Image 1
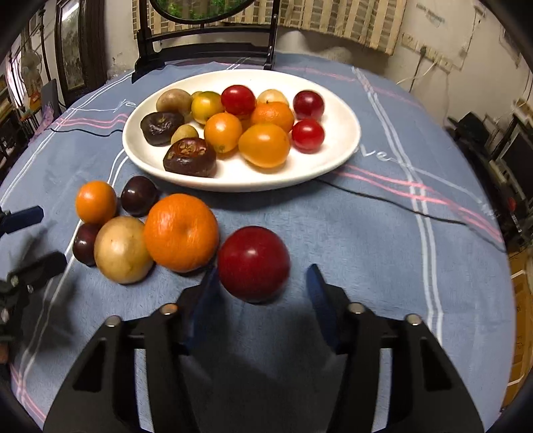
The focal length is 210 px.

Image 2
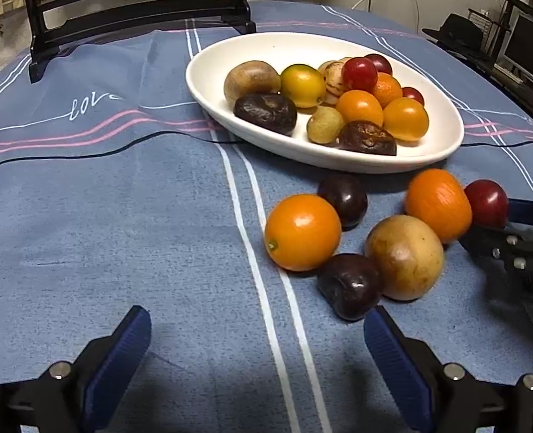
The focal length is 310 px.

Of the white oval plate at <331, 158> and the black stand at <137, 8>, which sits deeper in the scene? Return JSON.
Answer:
{"result": "black stand"}
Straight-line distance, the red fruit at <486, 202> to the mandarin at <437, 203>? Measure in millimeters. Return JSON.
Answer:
{"result_mm": 49}
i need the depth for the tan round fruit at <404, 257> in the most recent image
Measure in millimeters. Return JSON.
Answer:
{"result_mm": 133}
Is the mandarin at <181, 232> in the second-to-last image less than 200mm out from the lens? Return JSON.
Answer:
{"result": true}
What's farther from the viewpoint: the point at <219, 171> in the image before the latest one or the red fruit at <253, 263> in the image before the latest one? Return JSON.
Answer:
{"result": "point at <219, 171> in the image before the latest one"}
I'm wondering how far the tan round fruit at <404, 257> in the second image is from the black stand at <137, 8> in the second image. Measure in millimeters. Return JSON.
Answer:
{"result_mm": 505}
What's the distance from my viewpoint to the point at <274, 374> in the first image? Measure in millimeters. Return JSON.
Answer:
{"result_mm": 89}
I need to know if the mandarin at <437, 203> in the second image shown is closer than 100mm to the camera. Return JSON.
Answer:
{"result": false}
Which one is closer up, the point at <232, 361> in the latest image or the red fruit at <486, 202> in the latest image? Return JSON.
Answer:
{"result": "point at <232, 361> in the latest image"}
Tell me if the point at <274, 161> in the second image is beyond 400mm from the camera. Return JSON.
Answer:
{"result": false}
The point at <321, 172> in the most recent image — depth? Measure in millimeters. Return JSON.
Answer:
{"result_mm": 205}
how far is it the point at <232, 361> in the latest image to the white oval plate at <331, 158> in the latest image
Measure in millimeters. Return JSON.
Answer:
{"result_mm": 121}
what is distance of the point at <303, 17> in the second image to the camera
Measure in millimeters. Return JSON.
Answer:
{"result_mm": 489}
